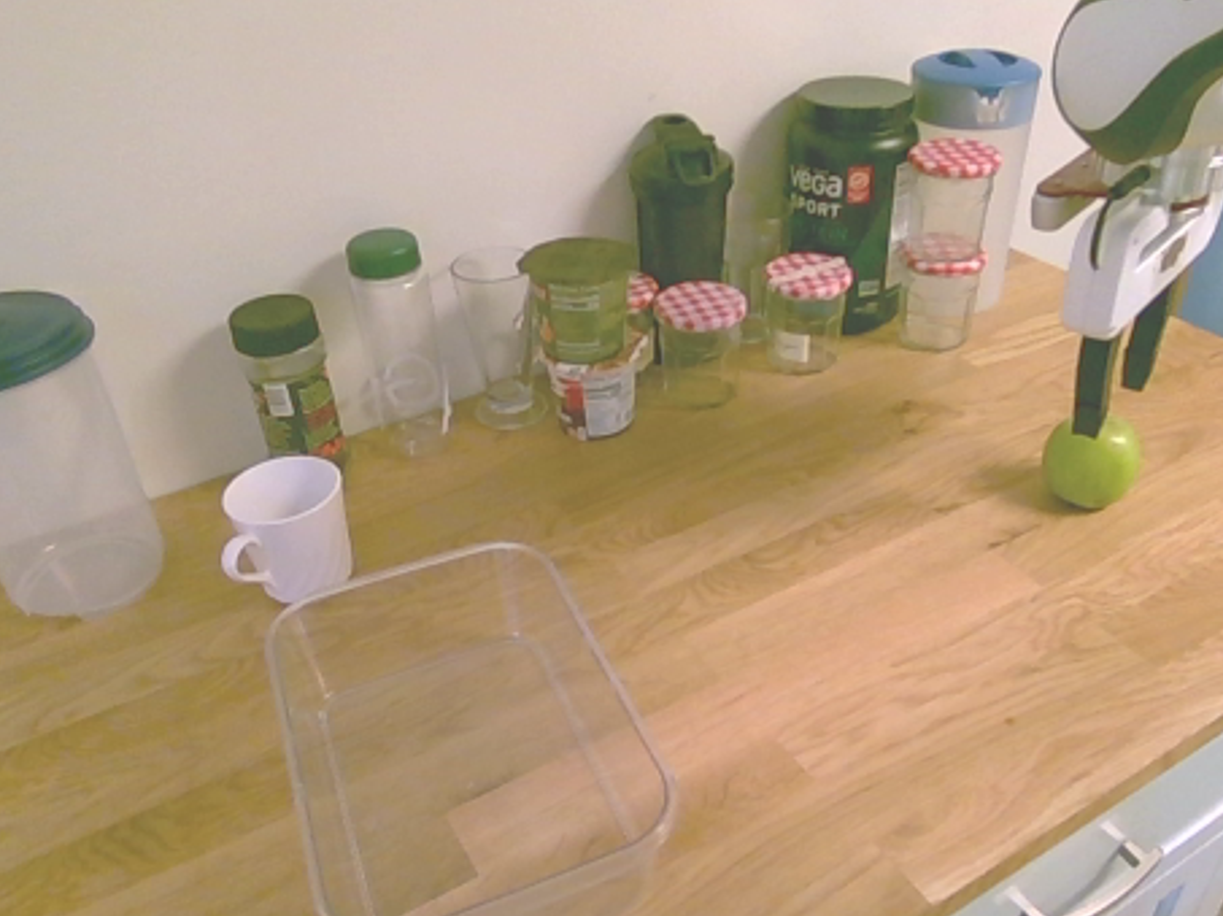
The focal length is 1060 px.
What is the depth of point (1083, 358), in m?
0.725
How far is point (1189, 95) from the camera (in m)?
0.509
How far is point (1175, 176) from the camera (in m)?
0.651
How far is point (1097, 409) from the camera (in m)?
0.744
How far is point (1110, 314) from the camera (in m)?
0.657
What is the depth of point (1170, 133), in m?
0.534
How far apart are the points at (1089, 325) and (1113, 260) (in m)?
0.043
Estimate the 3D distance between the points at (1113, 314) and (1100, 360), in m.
0.065
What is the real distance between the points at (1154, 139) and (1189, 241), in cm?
22.9
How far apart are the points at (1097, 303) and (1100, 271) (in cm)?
2.0
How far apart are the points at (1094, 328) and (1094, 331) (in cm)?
0.2
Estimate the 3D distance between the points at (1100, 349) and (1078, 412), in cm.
5.7
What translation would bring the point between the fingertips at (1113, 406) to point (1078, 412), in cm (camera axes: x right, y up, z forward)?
-4.0, -0.7, -3.3
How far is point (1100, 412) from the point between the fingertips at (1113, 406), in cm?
5.5
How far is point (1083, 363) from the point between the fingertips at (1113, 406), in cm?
8.2
